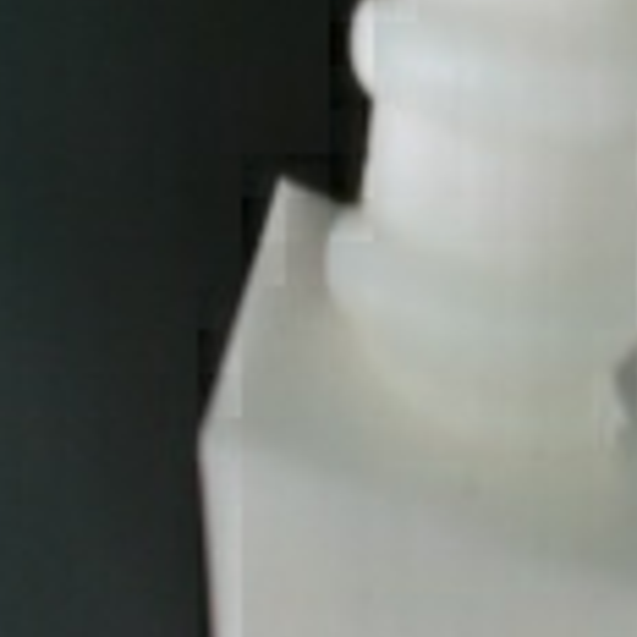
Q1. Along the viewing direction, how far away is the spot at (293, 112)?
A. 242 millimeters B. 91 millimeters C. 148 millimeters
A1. B. 91 millimeters

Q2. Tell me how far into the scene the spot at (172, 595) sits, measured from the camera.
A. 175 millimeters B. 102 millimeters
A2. B. 102 millimeters

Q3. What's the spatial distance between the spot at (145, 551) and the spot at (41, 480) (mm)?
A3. 12 millimeters

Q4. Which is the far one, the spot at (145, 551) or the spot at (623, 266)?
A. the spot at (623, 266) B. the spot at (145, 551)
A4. B. the spot at (145, 551)

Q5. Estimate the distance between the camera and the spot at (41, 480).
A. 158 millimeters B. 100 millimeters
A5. B. 100 millimeters

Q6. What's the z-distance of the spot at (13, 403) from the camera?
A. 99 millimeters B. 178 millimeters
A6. A. 99 millimeters

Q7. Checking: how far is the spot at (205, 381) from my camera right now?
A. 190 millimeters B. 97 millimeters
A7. B. 97 millimeters

